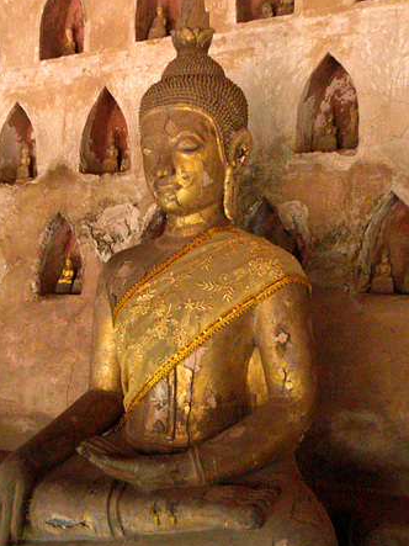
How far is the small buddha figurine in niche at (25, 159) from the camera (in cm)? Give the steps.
Edges: (26, 142), (21, 182)
True size ≈ 21.4 cm
Apparent size = √((26 − 21)² + (182 − 142)²) = 40 px
Focal length ≈ 720 px
Distance = focal length × true size / apparent size = 720 × 21.4 / 40 = 385.2 cm
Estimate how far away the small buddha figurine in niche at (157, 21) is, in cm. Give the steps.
Edges: (161, 3), (149, 39)
True size ≈ 18.3 cm
Apparent size = √((161 − 149)² + (39 − 3)²) = 38 px
Distance = focal length × true size / apparent size = 720 × 18.3 / 38 = 346.7 cm
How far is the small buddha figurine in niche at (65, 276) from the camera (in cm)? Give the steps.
Edges: (69, 254), (59, 294)
True size ≈ 21.3 cm
Apparent size = √((69 − 59)² + (294 − 254)²) = 41 px
Distance = focal length × true size / apparent size = 720 × 21.3 / 41 = 374.0 cm
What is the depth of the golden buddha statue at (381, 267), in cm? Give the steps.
Edges: (383, 247), (383, 294)
True size ≈ 19.7 cm
Apparent size = 294 − 247 = 47 px
Distance = focal length × true size / apparent size = 720 × 19.7 / 47 = 301.8 cm
